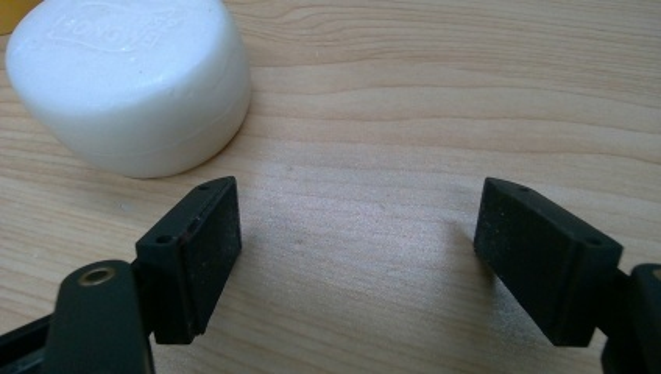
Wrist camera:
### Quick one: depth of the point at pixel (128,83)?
0.088 meters

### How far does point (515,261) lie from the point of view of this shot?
0.076 meters

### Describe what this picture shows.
A robot gripper's two open black jaws are over a light wood-grain surface, with a smooth, rounded white object with raised lettering on top at the upper left.

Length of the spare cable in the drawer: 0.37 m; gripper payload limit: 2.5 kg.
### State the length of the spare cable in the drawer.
The spare cable in the drawer is 0.37 m long.

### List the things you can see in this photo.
I can see a rounded white object, two black gripper jaws, a wood-grain surface and a bit of something yellow in the top left corner.

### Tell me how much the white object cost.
Can't tell from the photo.

